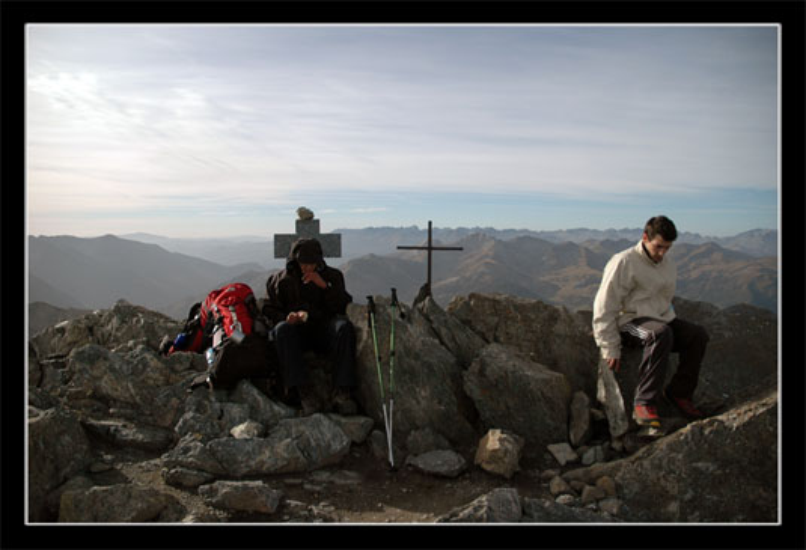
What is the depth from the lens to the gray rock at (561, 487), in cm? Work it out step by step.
Opposite edges: (549, 491), (574, 491)
Real size parallel to the image plane ≈ 30.5 cm
Size in the image = 574 - 549 = 25 px
Focal length ≈ 520 px
Depth = focal length · real size / size in the image = 520 · 30.5 / 25 = 634.4 cm
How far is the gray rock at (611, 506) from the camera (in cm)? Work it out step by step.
Opposite edges: (597, 505), (624, 506)
Real size parallel to the image plane ≈ 31.0 cm
Size in the image = √((624 - 597)² + (506 - 505)²) = 27 px
Depth = focal length · real size / size in the image = 520 · 31.0 / 27 = 597.0 cm
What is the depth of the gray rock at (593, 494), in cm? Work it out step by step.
Opposite edges: (581, 495), (606, 495)
Real size parallel to the image plane ≈ 30.5 cm
Size in the image = 606 - 581 = 25 px
Depth = focal length · real size / size in the image = 520 · 30.5 / 25 = 634.4 cm
